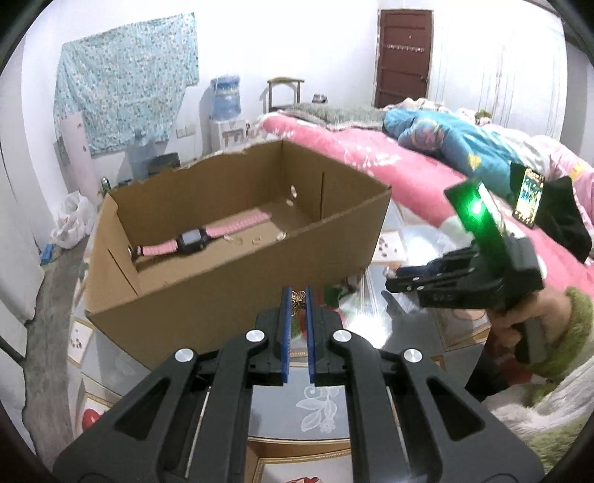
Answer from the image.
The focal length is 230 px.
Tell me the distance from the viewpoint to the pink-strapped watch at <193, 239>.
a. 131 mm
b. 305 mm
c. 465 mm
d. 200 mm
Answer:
b
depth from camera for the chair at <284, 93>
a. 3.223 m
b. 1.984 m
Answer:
b
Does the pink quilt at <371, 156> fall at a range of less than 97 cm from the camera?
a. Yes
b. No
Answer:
a
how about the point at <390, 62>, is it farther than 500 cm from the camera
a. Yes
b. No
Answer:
b
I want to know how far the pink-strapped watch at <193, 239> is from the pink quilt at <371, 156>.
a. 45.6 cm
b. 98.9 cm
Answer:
a
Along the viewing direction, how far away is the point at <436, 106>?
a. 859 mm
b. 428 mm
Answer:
a
